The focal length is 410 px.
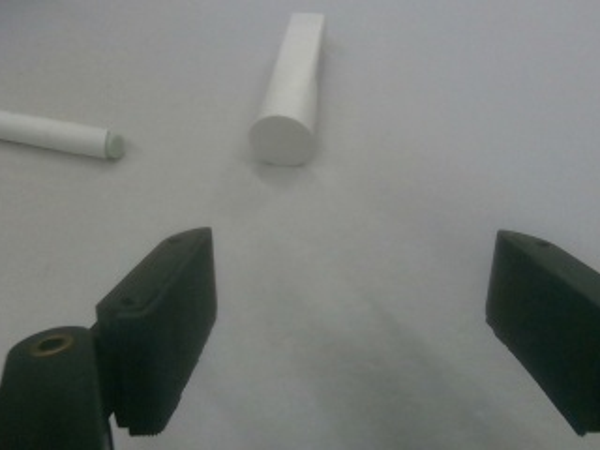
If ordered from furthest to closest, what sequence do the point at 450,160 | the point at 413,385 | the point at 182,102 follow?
the point at 182,102
the point at 450,160
the point at 413,385

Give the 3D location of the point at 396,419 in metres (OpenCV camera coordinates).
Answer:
(0.029, 0.058, 0.121)

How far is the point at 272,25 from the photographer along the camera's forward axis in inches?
9.24

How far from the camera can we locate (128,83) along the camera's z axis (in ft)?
0.687

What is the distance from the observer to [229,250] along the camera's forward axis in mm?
154

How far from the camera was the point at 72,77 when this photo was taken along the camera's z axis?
21.3cm

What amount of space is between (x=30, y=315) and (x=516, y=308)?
150 mm

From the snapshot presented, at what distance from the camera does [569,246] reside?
151mm

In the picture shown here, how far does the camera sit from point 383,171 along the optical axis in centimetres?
17.4

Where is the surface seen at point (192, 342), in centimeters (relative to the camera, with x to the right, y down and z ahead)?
(-2.2, 2.4, 8.3)

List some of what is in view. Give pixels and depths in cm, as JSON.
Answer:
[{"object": "short cylinder", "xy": [293, 92], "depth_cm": 16.6}, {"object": "stick", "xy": [10, 128], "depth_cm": 18.4}]

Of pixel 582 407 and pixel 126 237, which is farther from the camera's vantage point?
pixel 126 237

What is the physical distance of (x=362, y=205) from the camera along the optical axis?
0.538 ft

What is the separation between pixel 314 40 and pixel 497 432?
17.3 cm

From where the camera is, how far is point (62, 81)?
212 millimetres

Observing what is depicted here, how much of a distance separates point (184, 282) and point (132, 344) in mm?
17

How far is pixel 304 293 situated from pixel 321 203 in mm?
40
